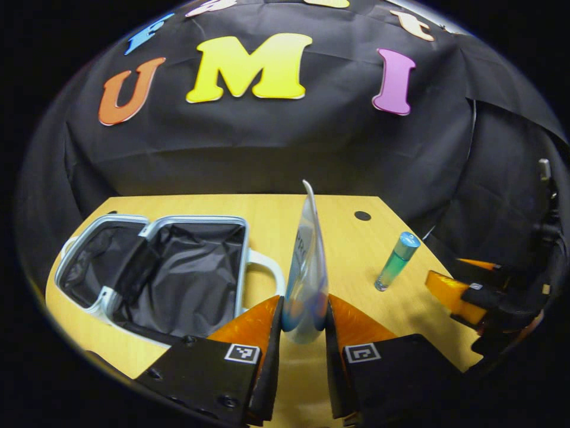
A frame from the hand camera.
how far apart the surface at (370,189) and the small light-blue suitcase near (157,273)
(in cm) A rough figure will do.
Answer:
68 cm
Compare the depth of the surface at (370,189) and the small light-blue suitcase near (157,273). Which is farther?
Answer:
The surface at (370,189)
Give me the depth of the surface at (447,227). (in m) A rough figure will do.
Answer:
0.59 m
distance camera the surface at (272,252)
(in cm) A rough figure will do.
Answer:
39 cm
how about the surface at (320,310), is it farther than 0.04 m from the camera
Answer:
Yes
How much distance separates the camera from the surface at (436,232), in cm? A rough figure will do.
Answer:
67 cm
